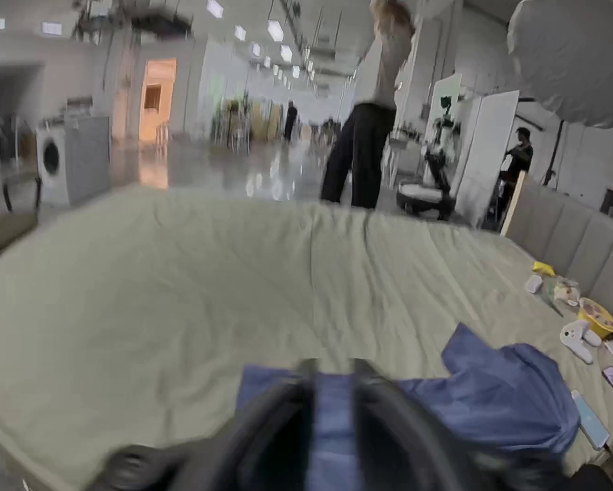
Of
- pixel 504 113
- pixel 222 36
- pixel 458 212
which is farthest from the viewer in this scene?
pixel 222 36

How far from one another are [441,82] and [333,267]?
4.726 meters

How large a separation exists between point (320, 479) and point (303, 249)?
1.869 ft

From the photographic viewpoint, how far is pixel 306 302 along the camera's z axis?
0.520m

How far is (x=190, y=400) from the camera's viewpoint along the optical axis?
292mm

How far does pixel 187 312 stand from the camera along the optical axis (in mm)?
444

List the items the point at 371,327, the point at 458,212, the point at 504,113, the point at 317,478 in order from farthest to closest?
1. the point at 458,212
2. the point at 504,113
3. the point at 371,327
4. the point at 317,478

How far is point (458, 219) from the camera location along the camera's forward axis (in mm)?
3072

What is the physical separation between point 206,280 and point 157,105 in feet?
25.287

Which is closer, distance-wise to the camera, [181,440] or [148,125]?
[181,440]

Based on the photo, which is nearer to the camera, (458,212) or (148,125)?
(458,212)

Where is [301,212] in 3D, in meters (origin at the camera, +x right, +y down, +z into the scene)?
(-0.019, -0.126, 1.008)

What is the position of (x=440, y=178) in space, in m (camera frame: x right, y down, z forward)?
(1.586, -0.816, 2.825)

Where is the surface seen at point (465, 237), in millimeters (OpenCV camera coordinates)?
(721, -39, 1059)

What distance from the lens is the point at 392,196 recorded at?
368.9cm

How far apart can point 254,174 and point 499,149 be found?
3333 mm

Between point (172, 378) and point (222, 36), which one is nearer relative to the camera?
point (172, 378)

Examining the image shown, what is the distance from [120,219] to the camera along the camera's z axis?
738 mm

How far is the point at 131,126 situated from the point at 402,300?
8145 millimetres

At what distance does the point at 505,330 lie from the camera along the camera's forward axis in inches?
19.48

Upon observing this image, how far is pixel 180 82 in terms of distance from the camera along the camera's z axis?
225.06 inches

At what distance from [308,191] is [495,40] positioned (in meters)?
7.165

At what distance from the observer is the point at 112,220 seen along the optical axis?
0.727 m
